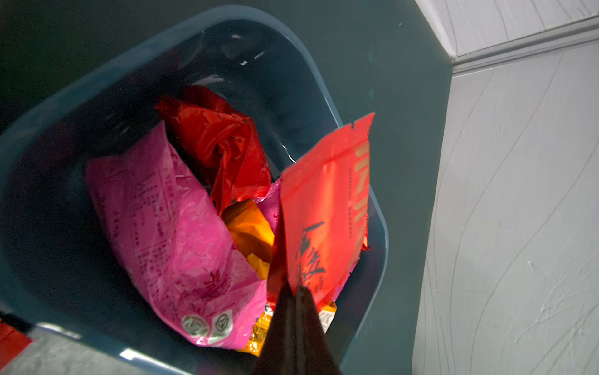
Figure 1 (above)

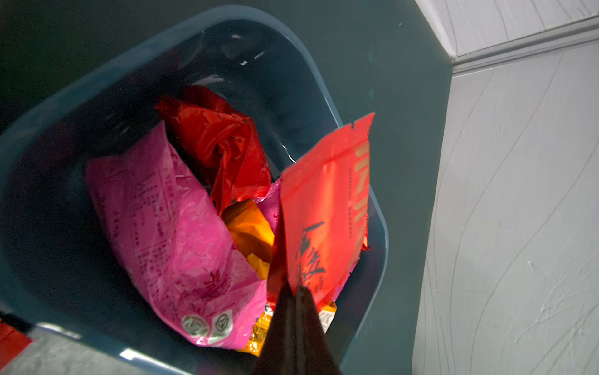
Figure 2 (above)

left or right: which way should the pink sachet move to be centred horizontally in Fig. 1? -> right
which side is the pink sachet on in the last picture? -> left
